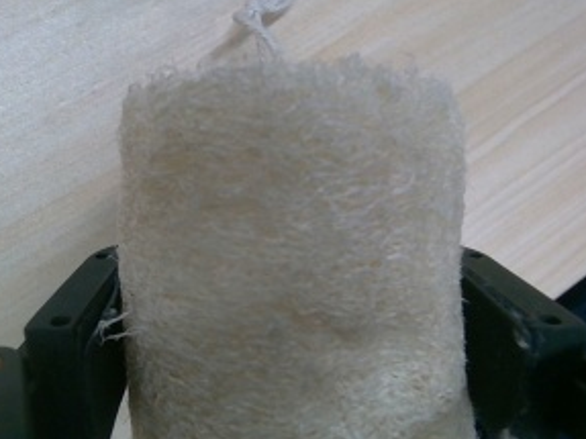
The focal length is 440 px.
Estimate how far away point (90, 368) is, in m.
0.07
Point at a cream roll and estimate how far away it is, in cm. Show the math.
Location: (295, 295)
Endpoints: (122, 282), (457, 267)
Apparent size = √((457 − 122)² + (282 − 267)²) = 335 px
Physical size ≈ 5.4 cm
Depth = focal length × physical size ÷ apparent size = 440 × 5.4 ÷ 335 = 7.1 cm
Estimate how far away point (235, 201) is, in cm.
6.5
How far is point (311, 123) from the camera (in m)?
0.06
